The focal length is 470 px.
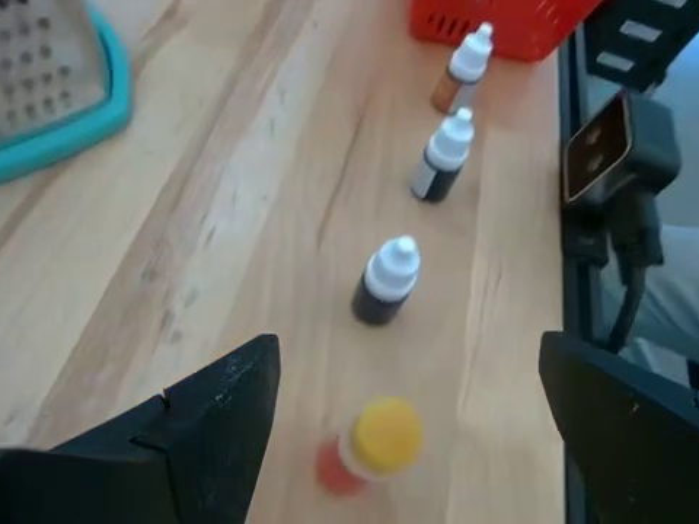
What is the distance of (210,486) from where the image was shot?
0.233 feet

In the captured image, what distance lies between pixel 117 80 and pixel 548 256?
0.216 metres

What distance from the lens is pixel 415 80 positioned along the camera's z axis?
0.268m

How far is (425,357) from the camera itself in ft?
0.610

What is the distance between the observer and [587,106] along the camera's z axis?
288 mm

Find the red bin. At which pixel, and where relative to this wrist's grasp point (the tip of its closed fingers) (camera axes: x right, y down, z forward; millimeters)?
(506, 22), offset (76, -157, 157)

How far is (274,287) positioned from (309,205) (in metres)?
0.043

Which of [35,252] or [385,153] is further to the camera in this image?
[385,153]

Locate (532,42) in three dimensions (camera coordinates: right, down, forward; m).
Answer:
(0.109, -0.130, 0.277)

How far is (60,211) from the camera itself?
0.190 m

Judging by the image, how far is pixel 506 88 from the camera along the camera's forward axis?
280 mm

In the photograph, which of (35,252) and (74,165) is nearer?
(35,252)

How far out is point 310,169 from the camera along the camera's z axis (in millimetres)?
222

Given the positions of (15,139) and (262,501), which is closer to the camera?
(262,501)

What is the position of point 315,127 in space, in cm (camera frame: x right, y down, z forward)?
(-1.7, -6.7, 23.6)

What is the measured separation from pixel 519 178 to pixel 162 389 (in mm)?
194

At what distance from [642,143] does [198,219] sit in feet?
0.618

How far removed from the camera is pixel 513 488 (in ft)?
0.547

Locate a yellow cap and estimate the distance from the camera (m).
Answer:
[374,443], 0.129 m
